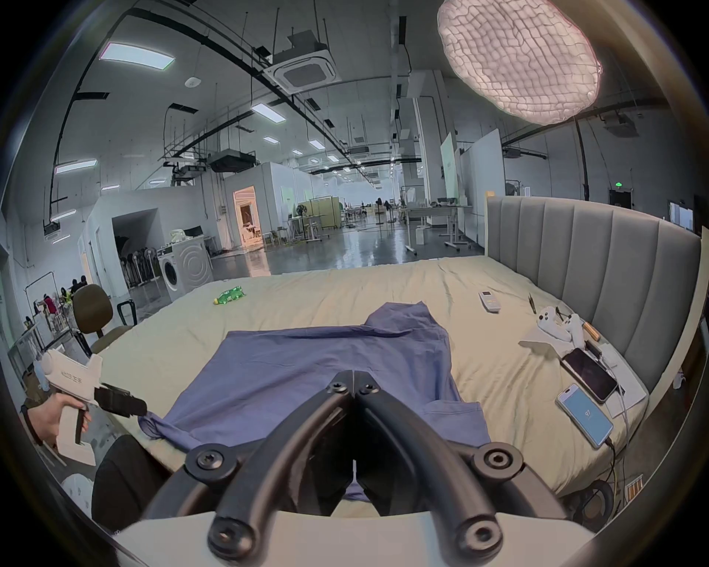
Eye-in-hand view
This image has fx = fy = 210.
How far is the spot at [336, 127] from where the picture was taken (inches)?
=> 260.9in
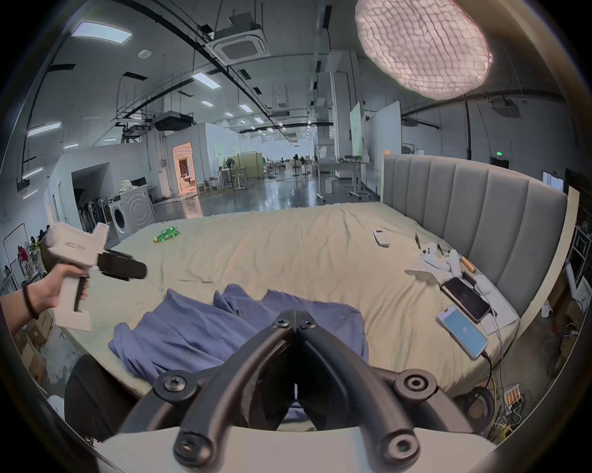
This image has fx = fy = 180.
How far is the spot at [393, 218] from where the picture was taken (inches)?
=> 33.1in
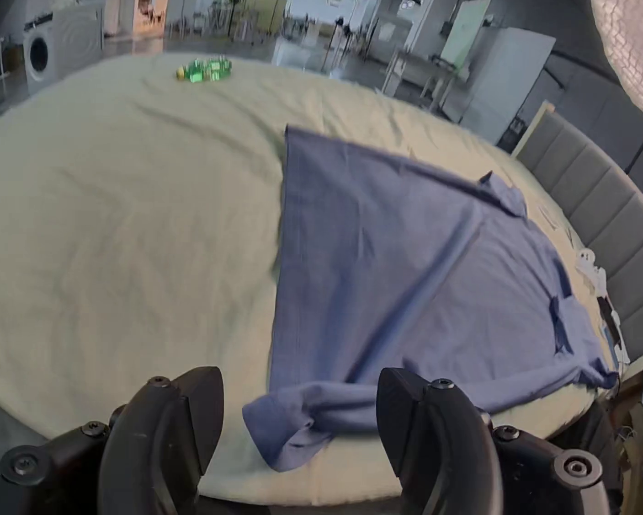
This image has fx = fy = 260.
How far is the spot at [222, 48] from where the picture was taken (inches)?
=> 126.8in
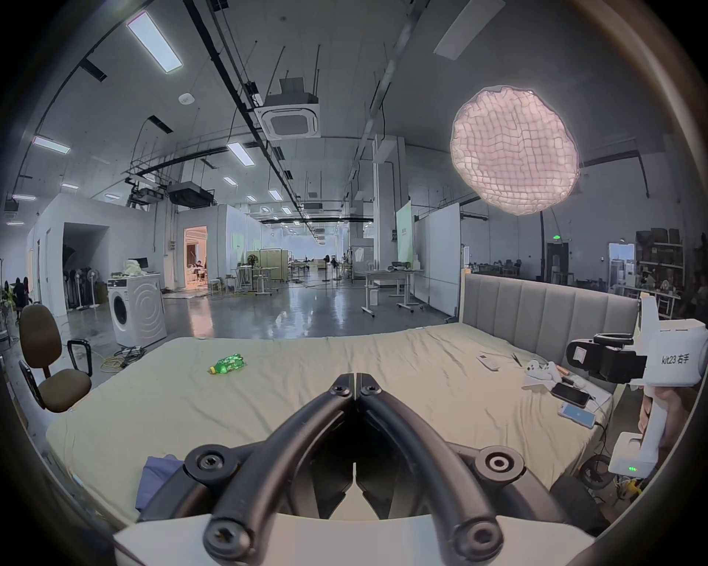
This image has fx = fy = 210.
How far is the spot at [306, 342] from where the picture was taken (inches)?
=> 44.7in
